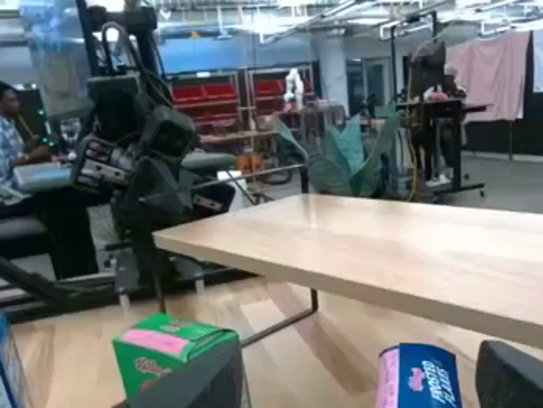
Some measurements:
Would pulling the green box at (x=162, y=343) to the right bring it closer to the centre of the photo?
yes
To drag the green box at (x=162, y=343) toward the centre of the photo, which way should it be pulled, left or right?
right
